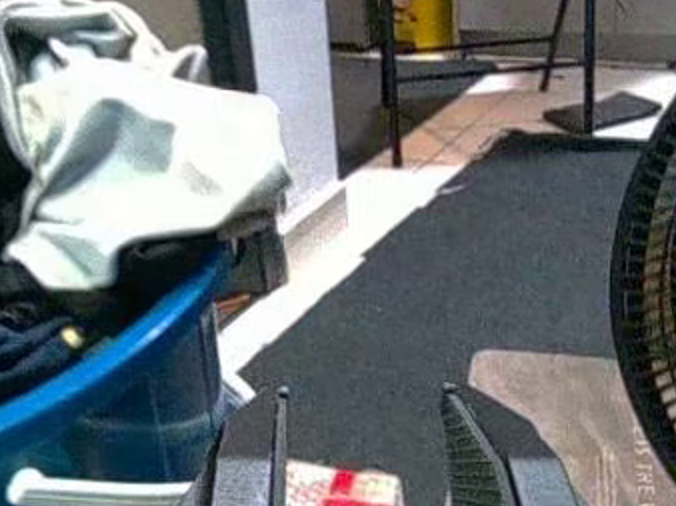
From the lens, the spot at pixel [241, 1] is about 1.187 m away.
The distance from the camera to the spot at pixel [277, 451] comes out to 0.087 m.
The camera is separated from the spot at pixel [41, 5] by 0.437 m.
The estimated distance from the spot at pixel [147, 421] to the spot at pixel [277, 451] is 0.267 m.
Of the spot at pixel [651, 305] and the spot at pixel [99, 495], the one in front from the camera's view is the spot at pixel [99, 495].
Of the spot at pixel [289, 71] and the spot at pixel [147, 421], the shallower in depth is the spot at pixel [147, 421].
